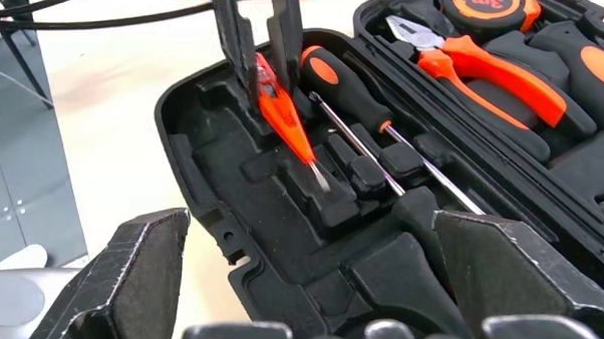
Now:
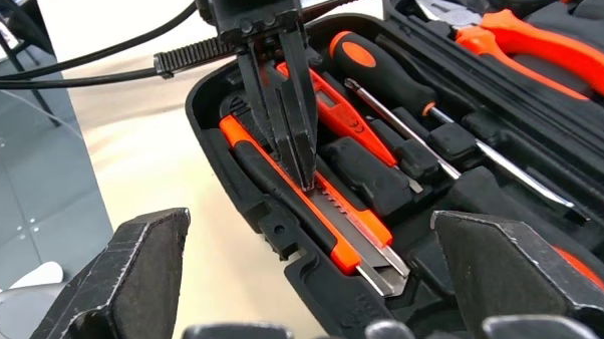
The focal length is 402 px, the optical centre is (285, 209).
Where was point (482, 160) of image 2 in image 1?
[426, 180]
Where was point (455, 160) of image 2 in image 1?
[401, 178]
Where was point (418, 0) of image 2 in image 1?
[388, 19]
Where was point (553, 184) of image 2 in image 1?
[488, 206]
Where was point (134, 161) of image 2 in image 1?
[105, 160]
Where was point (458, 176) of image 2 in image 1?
[402, 193]
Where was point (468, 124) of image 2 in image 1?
[418, 145]
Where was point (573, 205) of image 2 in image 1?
hidden
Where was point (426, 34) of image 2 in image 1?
[390, 55]
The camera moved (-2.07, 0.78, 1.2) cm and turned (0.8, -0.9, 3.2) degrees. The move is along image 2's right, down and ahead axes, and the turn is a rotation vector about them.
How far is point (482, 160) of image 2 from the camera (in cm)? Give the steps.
Same point in image 1: (426, 180)
Lens distortion: small
With the camera's turn undone = (426, 180) rotated by (-0.8, 0.9, -3.2) degrees = (431, 177)
Shift in x = 431 − 482 = -51 px
Pixels from centre = 431 − 285 = 146 px
Depth = (focal length × move right − pixels from centre × move ahead) / shift = (402 × (-2.07) − 146 × 1.2) / (-51) = (-832.14 − 175.2) / (-51) = -1007.34 / (-51) = 19.8 cm
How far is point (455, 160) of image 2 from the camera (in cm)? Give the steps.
Same point in image 1: (401, 178)
Lens distortion: small
With the camera's turn undone = (401, 178) rotated by (-0.8, 0.9, -3.2) degrees = (406, 177)
Shift in x = 406 − 455 = -49 px
Pixels from centre = 406 − 285 = 121 px
Depth = (focal length × move right − pixels from centre × move ahead) / shift = (402 × (-2.07) − 121 × 1.2) / (-49) = (-832.14 − 145.2) / (-49) = -977.34 / (-49) = 19.9 cm
